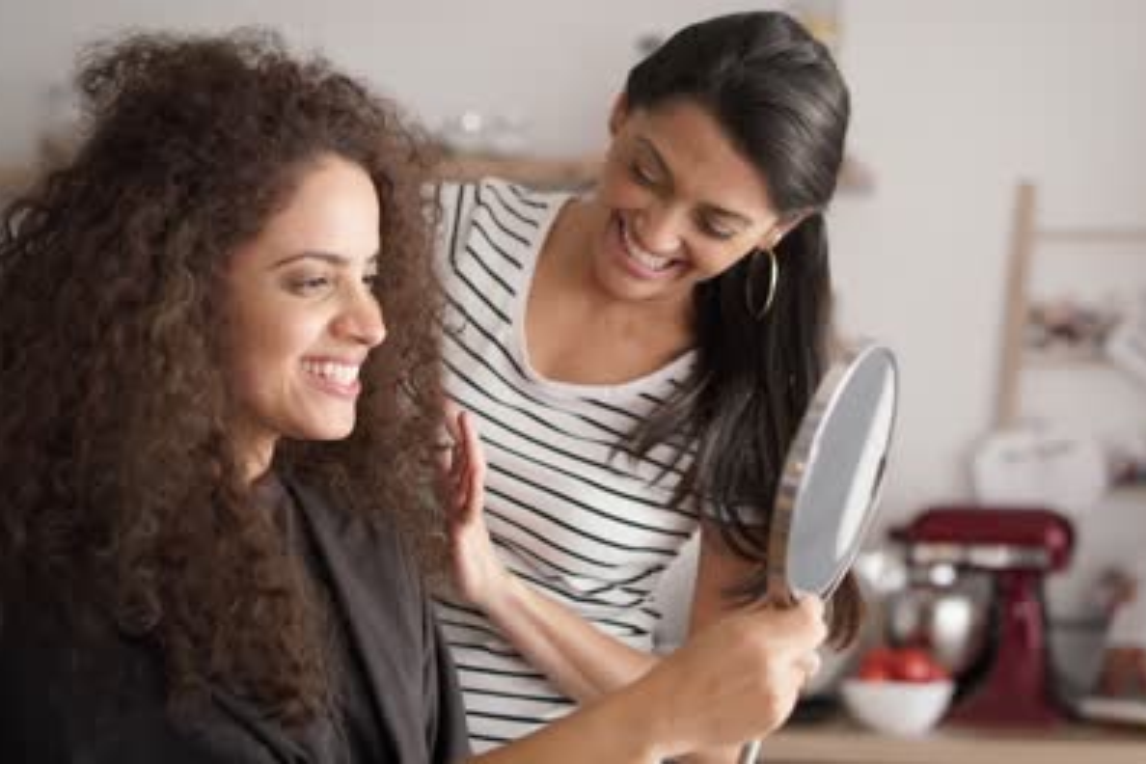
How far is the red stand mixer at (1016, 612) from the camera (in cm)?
309.0
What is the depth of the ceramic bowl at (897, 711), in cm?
293.9
